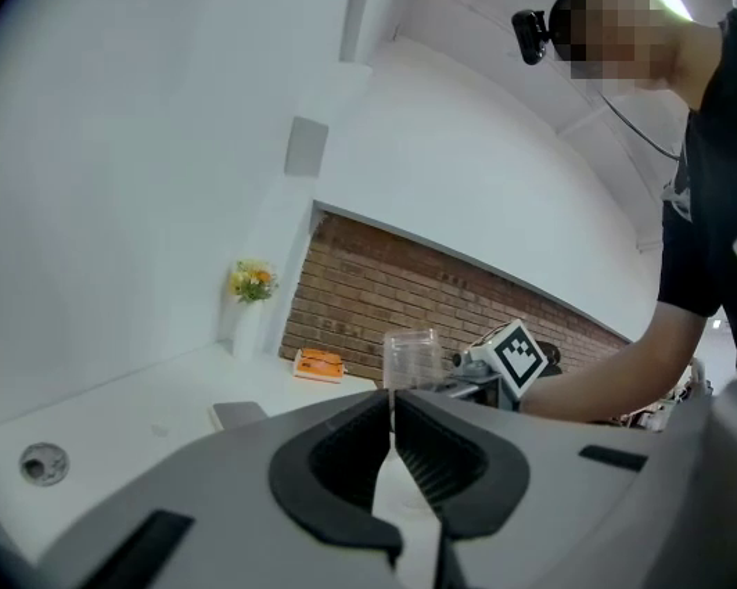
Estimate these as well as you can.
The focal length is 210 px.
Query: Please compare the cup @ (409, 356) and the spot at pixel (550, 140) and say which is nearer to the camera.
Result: The cup @ (409, 356)
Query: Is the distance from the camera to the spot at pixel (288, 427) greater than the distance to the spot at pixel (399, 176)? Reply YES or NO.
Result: NO
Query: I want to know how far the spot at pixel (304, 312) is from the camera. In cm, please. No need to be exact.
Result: About 93 cm
